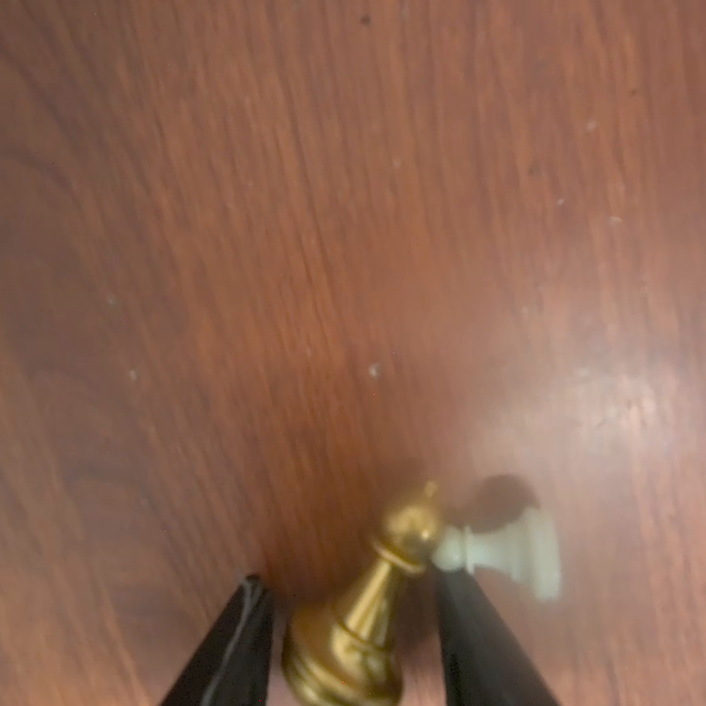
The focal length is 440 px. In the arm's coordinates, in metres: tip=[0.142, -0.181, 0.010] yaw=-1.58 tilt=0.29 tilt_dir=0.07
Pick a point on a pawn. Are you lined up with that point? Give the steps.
Pawn: pixel (500, 555)
Going straight down, the gripper lands at: (361, 578)
Gap right in the picture ~ 0.032 m
Gap up in the picture ~ 0.001 m
Picture right, in the arm's axes = (cos(yaw), sin(yaw)) = (cos(-1.58), sin(-1.58)) = (-0.009, -1.000)
Picture up, in the arm's axes = (-sin(yaw), cos(yaw)) = (1.000, -0.009)
Move = gap right * picture right + gap up * picture up = 0.032 * (-0.009, -1.000) + 0.001 * (1.000, -0.009) = (0.001, -0.032) m
Goal = tip + move = (0.142, -0.181) + (0.001, -0.032) = (0.143, -0.213) m
Length of the move = sqrt(0.001**2 + (-0.032)**2) = 0.032 m
Lined up (within 0.02 m)? 0.032 >= 0.02, so no
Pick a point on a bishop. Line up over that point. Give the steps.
Bishop: pixel (365, 625)
Going straight down, the gripper lands at: (361, 578)
Gap right in the picture ~ 0.000 m
Gap up in the picture ~ -0.005 m
Picture right, in the arm's axes = (cos(yaw), sin(yaw)) = (cos(-1.58), sin(-1.58)) = (-0.009, -1.000)
Picture up, in the arm's axes = (-sin(yaw), cos(yaw)) = (1.000, -0.009)
Move = gap right * picture right + gap up * picture up = 0.000 * (-0.009, -1.000) + (-0.005) * (1.000, -0.009) = (-0.005, 0.000) m
Goal = tip + move = (0.142, -0.181) + (-0.005, 0.000) = (0.137, -0.181) m
Length of the move = sqrt((-0.005)**2 + 0.000**2) = 0.005 m
Lined up before moving (within 0.02 m)? 0.005 < 0.02, so yes
